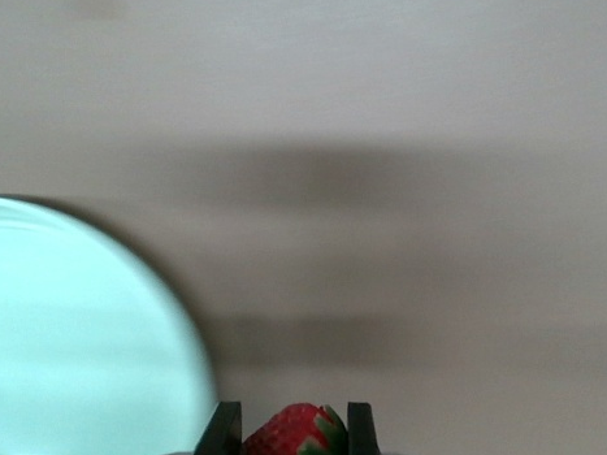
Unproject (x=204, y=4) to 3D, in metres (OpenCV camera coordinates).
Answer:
(-0.043, -0.097, 0.223)

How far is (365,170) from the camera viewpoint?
23.7 cm

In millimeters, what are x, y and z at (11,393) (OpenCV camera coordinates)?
(-157, 89, 273)

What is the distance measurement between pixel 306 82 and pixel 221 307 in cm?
11.8

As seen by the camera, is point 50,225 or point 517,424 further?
point 517,424

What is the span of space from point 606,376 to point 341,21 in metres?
0.22

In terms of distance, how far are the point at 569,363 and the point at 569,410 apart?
2.9 cm

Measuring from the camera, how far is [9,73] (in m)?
0.23

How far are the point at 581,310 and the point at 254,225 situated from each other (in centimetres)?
17.0

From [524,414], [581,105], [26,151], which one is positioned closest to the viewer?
[581,105]

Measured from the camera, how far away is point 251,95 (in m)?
0.23

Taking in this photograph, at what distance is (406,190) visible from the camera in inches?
9.35

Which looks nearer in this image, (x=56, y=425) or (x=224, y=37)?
(x=224, y=37)

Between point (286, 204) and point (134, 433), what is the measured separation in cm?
15.1

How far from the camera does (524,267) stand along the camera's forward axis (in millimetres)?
243

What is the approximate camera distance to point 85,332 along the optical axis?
0.26 meters

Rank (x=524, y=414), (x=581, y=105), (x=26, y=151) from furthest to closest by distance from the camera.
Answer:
(x=524, y=414)
(x=26, y=151)
(x=581, y=105)

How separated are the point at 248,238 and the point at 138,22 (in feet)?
0.36

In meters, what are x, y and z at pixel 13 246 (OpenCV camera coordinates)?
(-0.142, 0.009, 0.251)

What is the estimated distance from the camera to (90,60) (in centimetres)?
23.2

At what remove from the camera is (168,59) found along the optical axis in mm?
229

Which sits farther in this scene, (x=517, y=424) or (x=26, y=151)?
(x=517, y=424)

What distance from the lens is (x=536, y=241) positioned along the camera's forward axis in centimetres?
24.0
